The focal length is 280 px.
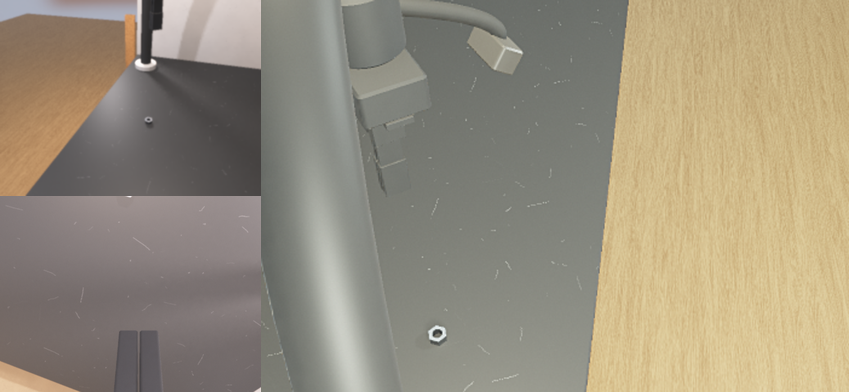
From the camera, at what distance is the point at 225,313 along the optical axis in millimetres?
478

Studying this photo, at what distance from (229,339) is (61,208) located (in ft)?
1.200

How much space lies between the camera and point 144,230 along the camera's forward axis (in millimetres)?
387

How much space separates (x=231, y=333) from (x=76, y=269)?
298mm

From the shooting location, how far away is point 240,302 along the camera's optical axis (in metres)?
0.465

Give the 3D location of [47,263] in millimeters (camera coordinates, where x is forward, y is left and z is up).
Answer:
(414, 120, 44)

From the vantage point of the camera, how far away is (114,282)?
0.436 m

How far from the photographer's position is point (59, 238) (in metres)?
0.392

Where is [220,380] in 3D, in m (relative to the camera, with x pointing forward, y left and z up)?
(0.587, -0.188, -0.183)

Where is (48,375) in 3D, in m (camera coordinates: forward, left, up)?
(0.561, 0.160, -0.159)

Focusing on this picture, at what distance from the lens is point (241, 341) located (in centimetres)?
51.9

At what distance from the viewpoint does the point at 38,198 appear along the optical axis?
0.359m

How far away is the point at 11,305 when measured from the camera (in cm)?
45.7

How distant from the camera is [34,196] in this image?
35.7 centimetres
